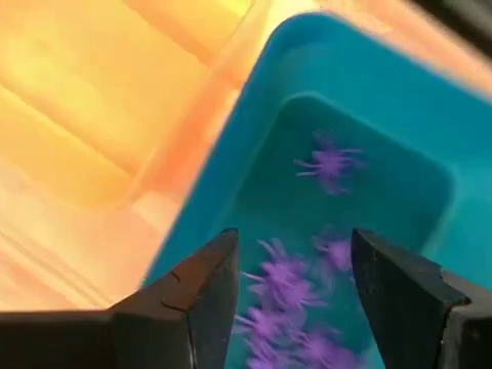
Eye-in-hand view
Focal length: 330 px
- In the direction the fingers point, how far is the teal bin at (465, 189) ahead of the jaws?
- The fingertips would draw level with the teal bin after a forward move of 2.5in.
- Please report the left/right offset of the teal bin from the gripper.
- Centering the tool tip on the teal bin calls for a sideways translation of 3.6in to the right.
